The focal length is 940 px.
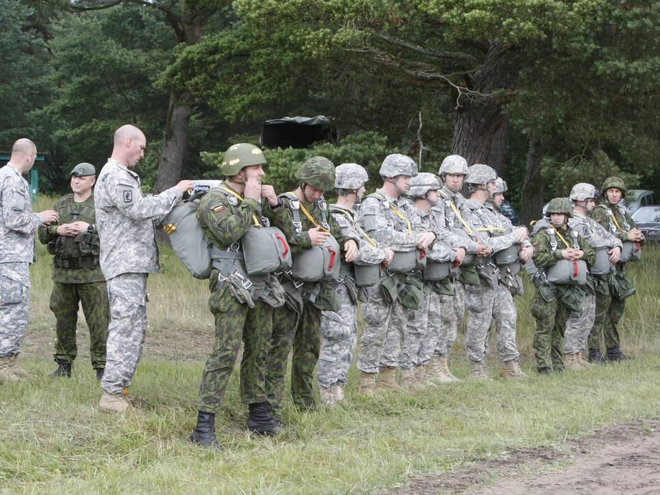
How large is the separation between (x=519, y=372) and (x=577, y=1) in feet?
19.7

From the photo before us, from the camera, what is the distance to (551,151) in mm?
19827

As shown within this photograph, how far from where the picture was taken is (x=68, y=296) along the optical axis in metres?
8.52

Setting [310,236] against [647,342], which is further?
[647,342]

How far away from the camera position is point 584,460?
20.2 ft

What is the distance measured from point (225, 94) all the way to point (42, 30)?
25.4m

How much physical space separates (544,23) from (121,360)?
8.87m

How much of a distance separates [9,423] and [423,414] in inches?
123

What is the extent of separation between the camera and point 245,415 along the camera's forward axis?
709cm

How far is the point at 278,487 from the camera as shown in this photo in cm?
527

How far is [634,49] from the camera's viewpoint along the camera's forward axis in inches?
549

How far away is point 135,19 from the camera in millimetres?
31875

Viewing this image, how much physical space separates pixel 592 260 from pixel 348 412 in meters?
4.52

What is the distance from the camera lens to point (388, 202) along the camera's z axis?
8676mm

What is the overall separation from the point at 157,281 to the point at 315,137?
424 centimetres

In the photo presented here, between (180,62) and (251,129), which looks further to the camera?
(251,129)

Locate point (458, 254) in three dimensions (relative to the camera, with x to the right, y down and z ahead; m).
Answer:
(1.25, 0.07, 9.12)

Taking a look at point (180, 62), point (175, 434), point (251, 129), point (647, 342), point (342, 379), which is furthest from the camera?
point (251, 129)

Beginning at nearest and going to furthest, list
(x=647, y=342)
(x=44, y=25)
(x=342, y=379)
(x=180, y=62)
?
(x=342, y=379) → (x=647, y=342) → (x=180, y=62) → (x=44, y=25)

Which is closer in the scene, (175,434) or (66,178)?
(175,434)

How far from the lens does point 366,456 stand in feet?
19.6

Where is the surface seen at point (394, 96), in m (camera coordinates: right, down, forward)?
(1.34, -3.11, 19.32)

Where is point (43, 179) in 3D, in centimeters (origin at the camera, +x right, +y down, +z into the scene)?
(-1261, -301, 4146)
